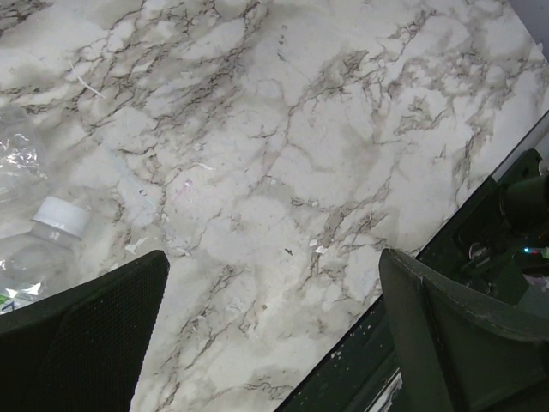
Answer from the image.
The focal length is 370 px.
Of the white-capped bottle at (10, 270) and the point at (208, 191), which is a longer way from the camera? The more distant is the point at (208, 191).
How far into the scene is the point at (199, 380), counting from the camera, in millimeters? About 290 millimeters.
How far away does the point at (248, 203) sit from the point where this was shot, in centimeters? The camera is 33.4 centimeters from the point at (248, 203).
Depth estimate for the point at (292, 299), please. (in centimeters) Maybe 32.9 centimeters.
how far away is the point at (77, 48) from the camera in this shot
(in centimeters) Its depth is about 31.1 centimeters.
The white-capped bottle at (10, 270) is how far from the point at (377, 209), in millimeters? Somewhere around 306 millimeters.
